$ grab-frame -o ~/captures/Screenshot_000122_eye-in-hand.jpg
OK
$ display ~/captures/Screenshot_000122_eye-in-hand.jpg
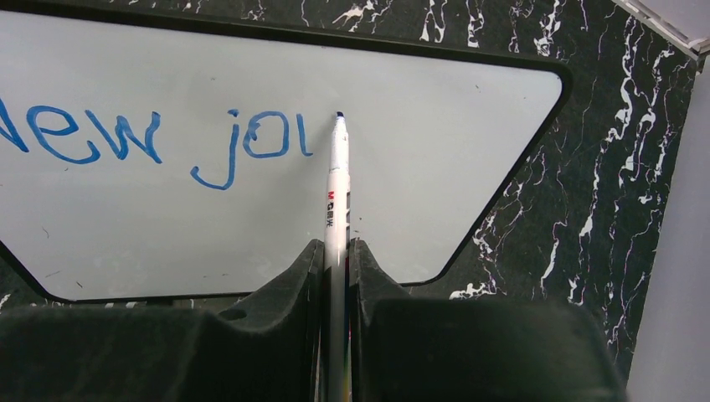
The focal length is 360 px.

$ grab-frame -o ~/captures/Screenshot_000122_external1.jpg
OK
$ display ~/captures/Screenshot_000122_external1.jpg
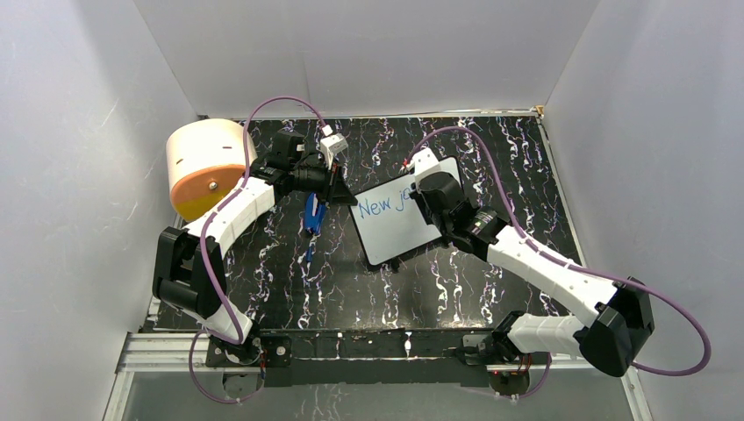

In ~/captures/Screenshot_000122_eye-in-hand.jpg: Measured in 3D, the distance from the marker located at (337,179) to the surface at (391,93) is 50 millimeters.
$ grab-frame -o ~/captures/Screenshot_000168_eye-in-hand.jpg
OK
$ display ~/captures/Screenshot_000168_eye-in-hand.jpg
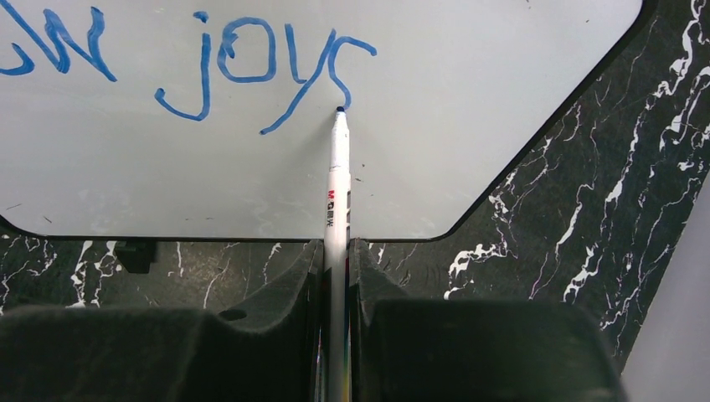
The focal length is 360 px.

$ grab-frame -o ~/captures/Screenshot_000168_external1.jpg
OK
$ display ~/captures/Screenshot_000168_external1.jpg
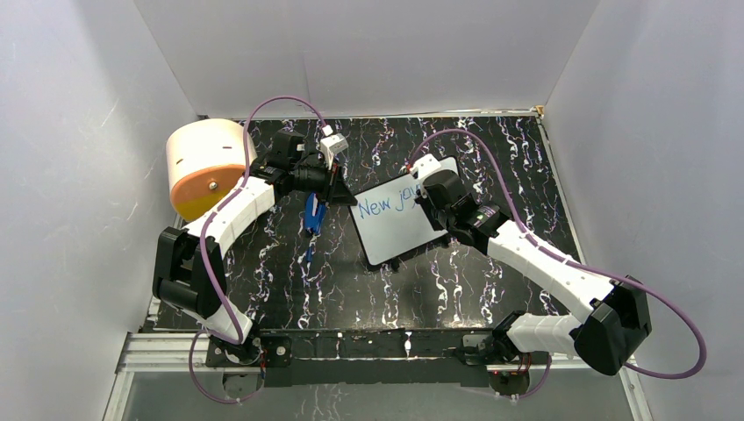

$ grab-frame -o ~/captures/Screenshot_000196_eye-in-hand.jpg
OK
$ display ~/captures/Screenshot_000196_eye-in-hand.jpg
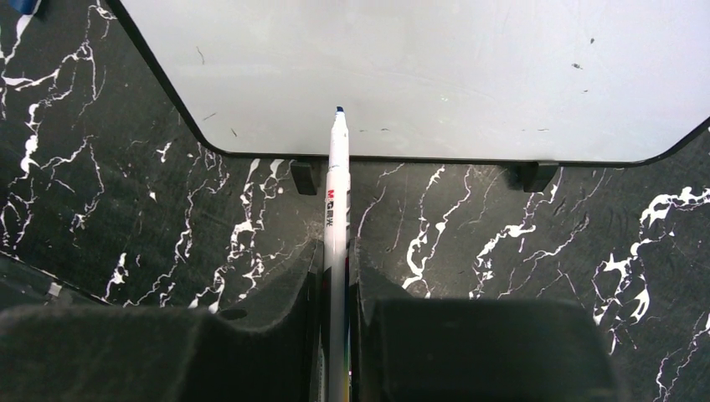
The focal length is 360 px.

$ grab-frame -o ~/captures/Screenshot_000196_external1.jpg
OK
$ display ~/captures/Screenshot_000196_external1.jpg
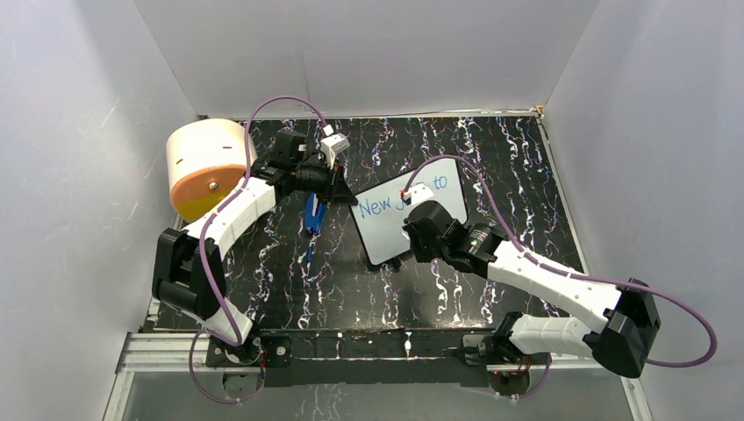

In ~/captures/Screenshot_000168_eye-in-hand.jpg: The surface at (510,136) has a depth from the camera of 185 millimeters.
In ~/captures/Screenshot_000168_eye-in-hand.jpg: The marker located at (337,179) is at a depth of 149 millimeters.
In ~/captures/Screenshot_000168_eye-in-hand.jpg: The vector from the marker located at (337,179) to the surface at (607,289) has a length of 378 millimeters.
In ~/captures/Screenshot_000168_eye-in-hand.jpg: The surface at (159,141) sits 169 millimeters from the camera.
